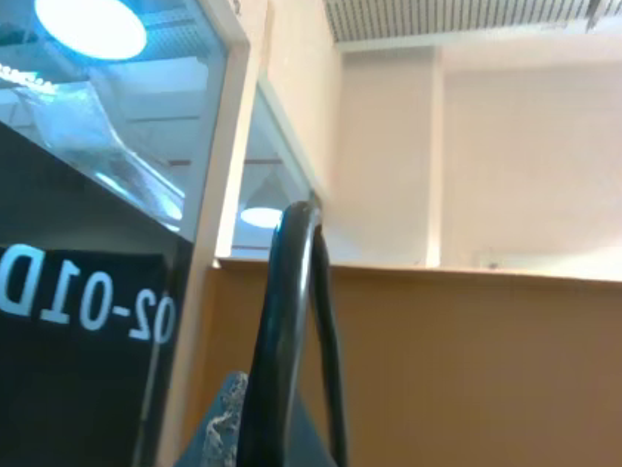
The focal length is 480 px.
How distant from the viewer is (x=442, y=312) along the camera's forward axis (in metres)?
0.815

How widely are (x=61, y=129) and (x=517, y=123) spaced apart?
5.894 feet

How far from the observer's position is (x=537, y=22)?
1.701 meters

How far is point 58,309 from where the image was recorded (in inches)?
24.11

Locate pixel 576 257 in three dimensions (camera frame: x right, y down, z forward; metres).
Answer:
(0.946, 0.086, 1.798)

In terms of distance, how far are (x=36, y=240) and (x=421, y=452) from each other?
64.4 centimetres

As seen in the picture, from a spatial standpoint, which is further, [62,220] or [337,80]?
[337,80]

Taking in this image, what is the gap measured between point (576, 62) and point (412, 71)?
618mm

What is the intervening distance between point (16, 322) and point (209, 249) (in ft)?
1.461

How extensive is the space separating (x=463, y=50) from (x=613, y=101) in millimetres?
599

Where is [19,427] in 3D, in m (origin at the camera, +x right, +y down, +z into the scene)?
(-0.358, 0.240, 0.559)

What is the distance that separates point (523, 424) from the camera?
0.742 m

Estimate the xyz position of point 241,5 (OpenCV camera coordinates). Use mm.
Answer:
(-156, -510, 1054)

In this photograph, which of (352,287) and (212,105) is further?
(212,105)

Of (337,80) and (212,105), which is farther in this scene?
(337,80)

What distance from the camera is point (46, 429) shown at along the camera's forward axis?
0.602 metres

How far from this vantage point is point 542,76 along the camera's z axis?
1976 mm

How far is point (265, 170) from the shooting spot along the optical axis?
178.1 centimetres

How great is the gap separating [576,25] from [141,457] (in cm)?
181.5

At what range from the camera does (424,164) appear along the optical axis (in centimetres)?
199.8

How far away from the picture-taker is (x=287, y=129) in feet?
4.958

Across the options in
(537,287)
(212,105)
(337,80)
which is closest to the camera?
(537,287)

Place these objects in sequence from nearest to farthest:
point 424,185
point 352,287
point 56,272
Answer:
point 56,272, point 352,287, point 424,185
